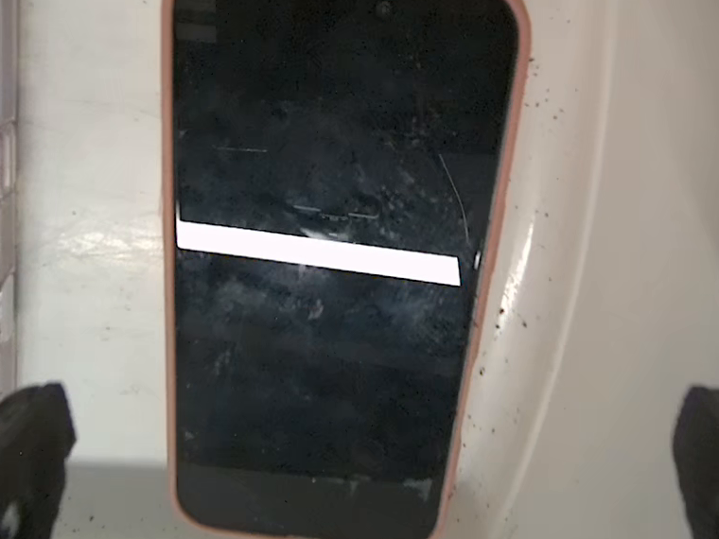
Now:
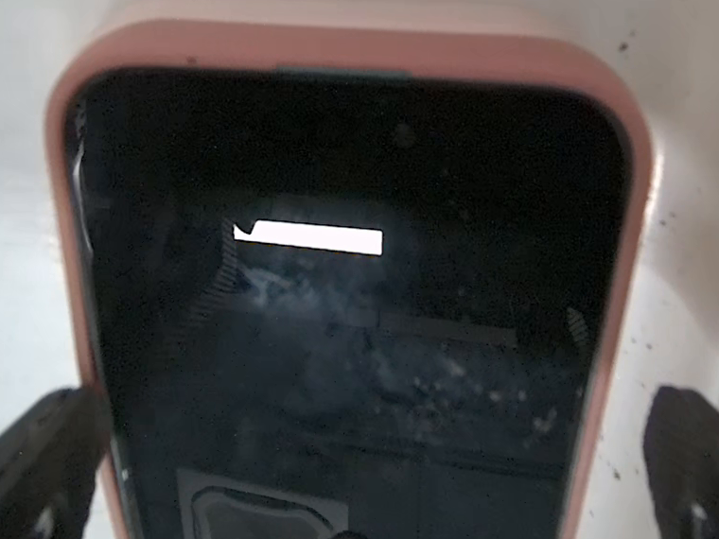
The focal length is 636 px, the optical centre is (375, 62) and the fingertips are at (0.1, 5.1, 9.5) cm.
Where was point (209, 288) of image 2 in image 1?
[251, 115]
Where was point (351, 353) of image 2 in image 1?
[342, 165]
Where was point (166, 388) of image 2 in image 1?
[214, 193]
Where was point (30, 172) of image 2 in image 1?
[126, 49]
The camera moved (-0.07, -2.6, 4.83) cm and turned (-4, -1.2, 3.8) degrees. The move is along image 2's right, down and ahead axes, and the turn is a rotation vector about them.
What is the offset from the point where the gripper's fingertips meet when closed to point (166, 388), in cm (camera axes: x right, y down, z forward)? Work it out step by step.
In image 1: (214, 193)
Lens distortion: small
With the camera's turn undone = (214, 193) rotated by (4, 1.2, -3.8) degrees = (237, 157)
Shift in y = 157 - 388 = -231 px
Pixels from centre = 157 - 62 = 95 px
Depth = (focal length * move down - pixels from centre * move ahead) / shift = (636 * (-2.6) - 95 * 4.83) / (-231) = (-1653.6 - 458.85) / (-231) = -2112.45 / (-231) = 9.1 cm
Right of the camera ~ -3.0 cm
Down from the camera ~ 4.4 cm
Offset = (right, down, depth) - fingertips = (-3.0, 4.4, 9.1) - (0.1, 5.1, 9.5) = (-3.1, -0.7, -0.4) cm
Between the fingers? maybe
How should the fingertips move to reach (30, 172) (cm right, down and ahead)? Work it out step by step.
In image 1: (126, 49)
Lens distortion: small
With the camera's turn undone = (126, 49) rotated by (4, 1.2, -3.8) degrees = (139, 21)
Shift in y = 21 - 172 = -151 px
Pixels from centre = 21 - 62 = -41 px
Depth = (focal length * move down - pixels from centre * move ahead) / shift = (636 * (-2.6) - (-41) * 4.83) / (-151) = (-1653.6 - (-198.03)) / (-151) = -1455.57 / (-151) = 9.6 cm
Right of the camera ~ -5.2 cm
Down from the camera ~ 1.5 cm
Offset = (right, down, depth) - fingertips = (-5.2, 1.5, 9.6) - (0.1, 5.1, 9.5) = (-5.3, -3.6, 0.1) cm
Between the fingers? no
